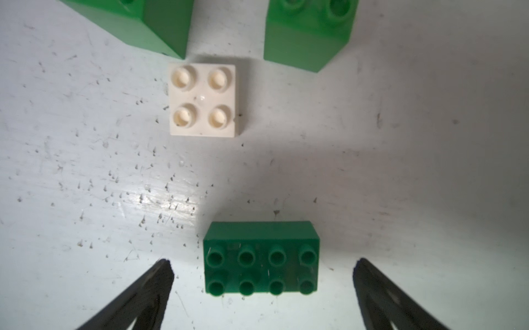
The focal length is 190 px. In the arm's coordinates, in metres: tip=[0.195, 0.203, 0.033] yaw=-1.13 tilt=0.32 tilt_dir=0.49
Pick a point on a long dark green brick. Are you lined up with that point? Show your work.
Long dark green brick: at (261, 258)
Where the gripper would land: (264, 262)
Offset right in the picture ≈ -0.001 m
Offset up in the picture ≈ 0.002 m
Picture right, in the arm's axes = (cos(yaw), sin(yaw)) = (cos(-1.13), sin(-1.13)) = (0.427, -0.904)
Picture up, in the arm's axes = (-sin(yaw), cos(yaw)) = (0.904, 0.427)
Move = offset right · picture right + offset up · picture up = -0.001 · (0.427, -0.904) + 0.002 · (0.904, 0.427) = (0.001, 0.002) m
New position = tip + move = (0.195, 0.203) + (0.001, 0.002) = (0.196, 0.205) m
Distance to move = √(0.001² + 0.002²) = 0.002 m
Lined up (within 0.02 m)? 0.002 < 0.02, so yes
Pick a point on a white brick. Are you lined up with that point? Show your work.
White brick: at (203, 99)
Where the gripper would land: (264, 262)
Offset right in the picture ≈ -0.029 m
Offset up in the picture ≈ 0.079 m
Picture right, in the arm's axes = (cos(yaw), sin(yaw)) = (cos(-1.13), sin(-1.13)) = (0.427, -0.904)
Picture up, in the arm's axes = (-sin(yaw), cos(yaw)) = (0.904, 0.427)
Move = offset right · picture right + offset up · picture up = -0.029 · (0.427, -0.904) + 0.079 · (0.904, 0.427) = (0.059, 0.060) m
New position = tip + move = (0.195, 0.203) + (0.059, 0.060) = (0.254, 0.263) m
Distance to move = √(0.059² + 0.060²) = 0.084 m
Lined up (within 0.02 m)? 0.084 ≥ 0.02, so no
